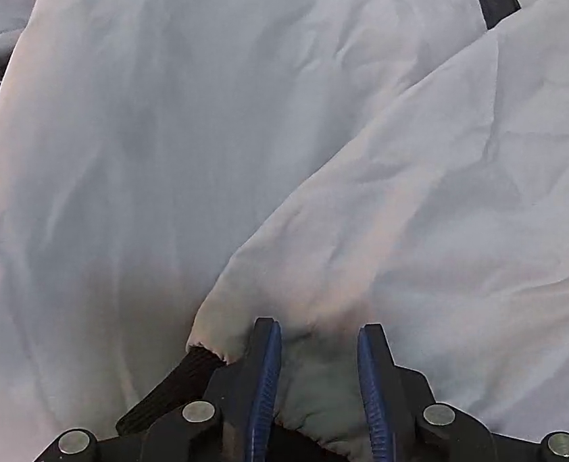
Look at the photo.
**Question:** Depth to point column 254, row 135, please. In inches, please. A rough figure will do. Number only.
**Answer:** 5

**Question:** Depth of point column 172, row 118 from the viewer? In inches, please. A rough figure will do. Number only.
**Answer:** 4

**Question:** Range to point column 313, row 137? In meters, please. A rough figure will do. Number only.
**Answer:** 0.13

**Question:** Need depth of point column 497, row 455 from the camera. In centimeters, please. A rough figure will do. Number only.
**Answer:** 7

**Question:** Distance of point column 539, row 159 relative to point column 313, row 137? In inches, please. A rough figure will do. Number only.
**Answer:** 4

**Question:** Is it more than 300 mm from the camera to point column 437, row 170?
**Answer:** no

